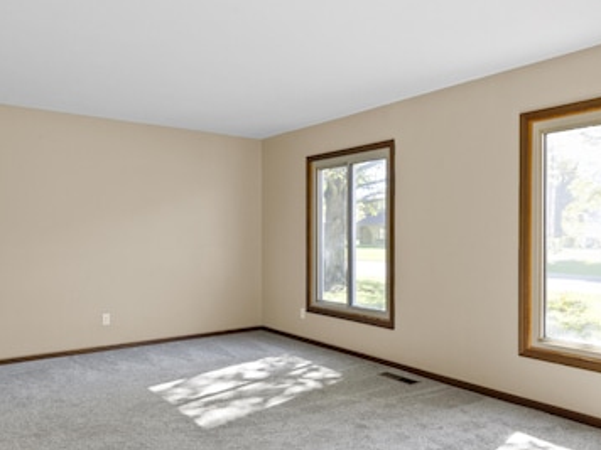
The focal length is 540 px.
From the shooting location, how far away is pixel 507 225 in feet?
13.1

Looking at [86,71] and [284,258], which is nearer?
[86,71]

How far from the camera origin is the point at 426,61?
3871 millimetres

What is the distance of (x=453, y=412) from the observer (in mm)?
3735

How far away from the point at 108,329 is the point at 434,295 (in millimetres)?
3472

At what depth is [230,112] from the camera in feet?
18.2

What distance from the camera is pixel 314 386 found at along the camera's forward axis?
4384 millimetres

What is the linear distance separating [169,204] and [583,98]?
4397 millimetres

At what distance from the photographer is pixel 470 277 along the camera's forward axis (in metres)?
4.28

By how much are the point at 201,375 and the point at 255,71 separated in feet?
8.67

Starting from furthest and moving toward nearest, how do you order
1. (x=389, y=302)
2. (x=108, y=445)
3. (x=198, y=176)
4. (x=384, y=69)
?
(x=198, y=176) → (x=389, y=302) → (x=384, y=69) → (x=108, y=445)

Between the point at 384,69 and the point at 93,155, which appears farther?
the point at 93,155

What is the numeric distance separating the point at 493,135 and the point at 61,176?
13.8 feet

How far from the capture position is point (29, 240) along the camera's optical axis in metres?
5.39

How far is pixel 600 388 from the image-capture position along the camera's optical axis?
340 centimetres

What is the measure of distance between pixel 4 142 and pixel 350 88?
3354mm

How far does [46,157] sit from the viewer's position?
5.49m

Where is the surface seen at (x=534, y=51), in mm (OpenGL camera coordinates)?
(1598, 1184, -3601)

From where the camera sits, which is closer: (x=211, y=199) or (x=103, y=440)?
(x=103, y=440)

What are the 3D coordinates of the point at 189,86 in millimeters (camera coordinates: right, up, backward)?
(-933, 1178, -4626)

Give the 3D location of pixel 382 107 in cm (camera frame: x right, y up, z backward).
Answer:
(81, 115, -522)

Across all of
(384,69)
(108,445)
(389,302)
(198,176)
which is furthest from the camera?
(198,176)

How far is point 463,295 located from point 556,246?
851 mm
